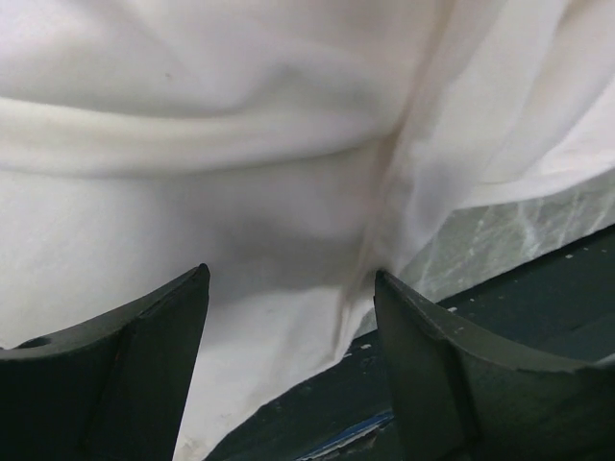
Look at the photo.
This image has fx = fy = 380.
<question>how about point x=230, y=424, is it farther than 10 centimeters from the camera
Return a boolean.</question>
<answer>True</answer>
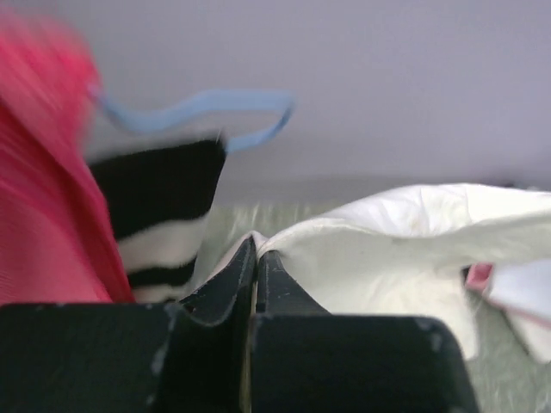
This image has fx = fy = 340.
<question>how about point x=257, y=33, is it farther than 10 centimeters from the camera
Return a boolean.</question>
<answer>True</answer>
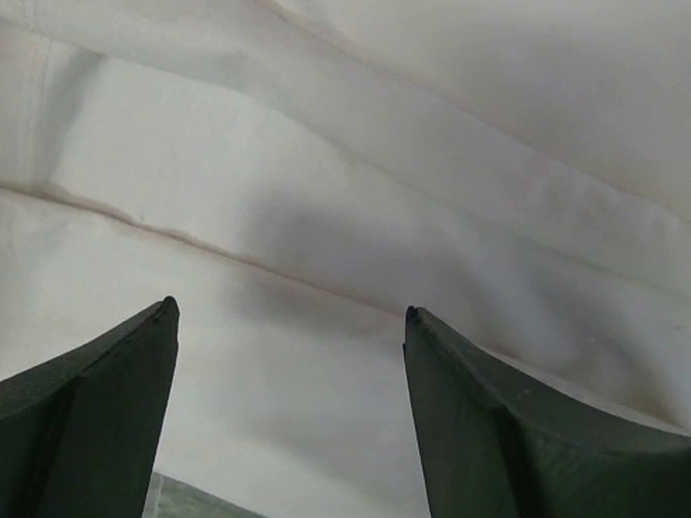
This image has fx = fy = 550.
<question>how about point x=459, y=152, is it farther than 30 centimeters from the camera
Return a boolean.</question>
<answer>False</answer>
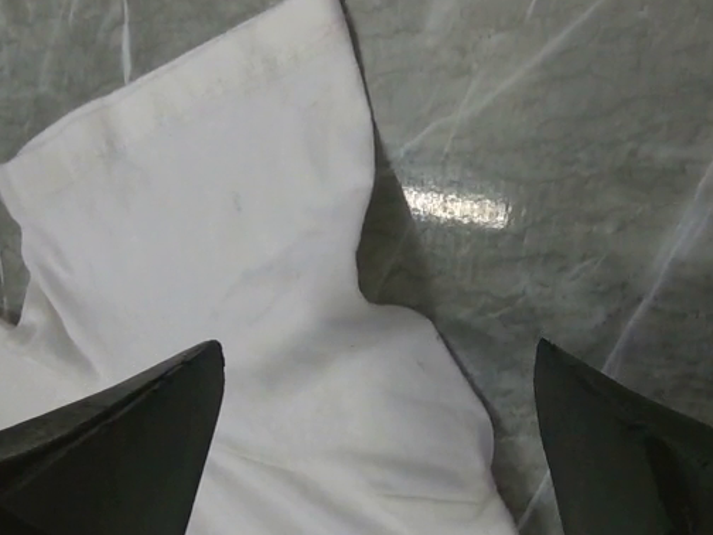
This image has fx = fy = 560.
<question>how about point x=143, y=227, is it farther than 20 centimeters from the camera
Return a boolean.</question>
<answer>True</answer>
